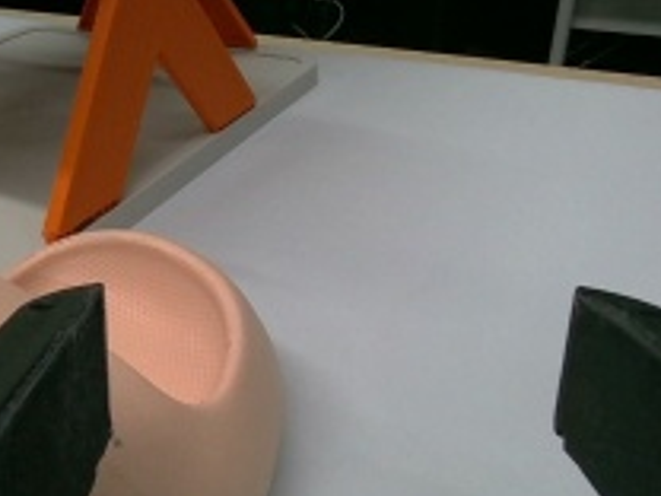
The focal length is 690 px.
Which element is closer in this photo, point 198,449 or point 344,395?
point 198,449

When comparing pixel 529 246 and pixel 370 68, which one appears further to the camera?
pixel 370 68

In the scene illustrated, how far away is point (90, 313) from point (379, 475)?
0.111 meters

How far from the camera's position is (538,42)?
2.219 metres

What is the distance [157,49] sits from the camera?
10.58 inches

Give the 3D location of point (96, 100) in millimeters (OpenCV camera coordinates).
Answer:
(-84, -53, 244)

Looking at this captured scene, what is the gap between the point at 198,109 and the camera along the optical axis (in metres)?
0.308

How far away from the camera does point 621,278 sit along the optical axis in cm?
25.1

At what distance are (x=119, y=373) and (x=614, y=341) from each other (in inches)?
3.61

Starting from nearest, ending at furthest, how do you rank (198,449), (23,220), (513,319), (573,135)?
1. (198,449)
2. (513,319)
3. (23,220)
4. (573,135)

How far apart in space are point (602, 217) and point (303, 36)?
72.65 inches

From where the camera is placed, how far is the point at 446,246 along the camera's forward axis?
0.268 metres

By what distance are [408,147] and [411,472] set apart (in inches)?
7.57

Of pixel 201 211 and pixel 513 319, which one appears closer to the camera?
pixel 513 319

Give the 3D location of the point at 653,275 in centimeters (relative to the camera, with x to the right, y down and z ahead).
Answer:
(11.2, 1.0, 25.2)

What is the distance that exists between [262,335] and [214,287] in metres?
0.018

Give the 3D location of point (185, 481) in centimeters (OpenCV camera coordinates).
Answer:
(-2.8, 4.5, 12.9)

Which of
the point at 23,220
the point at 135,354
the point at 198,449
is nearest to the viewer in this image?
the point at 198,449

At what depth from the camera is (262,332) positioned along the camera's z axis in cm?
17.7

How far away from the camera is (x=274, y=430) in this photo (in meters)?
0.162

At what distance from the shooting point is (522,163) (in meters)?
0.323

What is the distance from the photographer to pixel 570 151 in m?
0.335

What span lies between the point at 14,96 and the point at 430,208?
247 mm
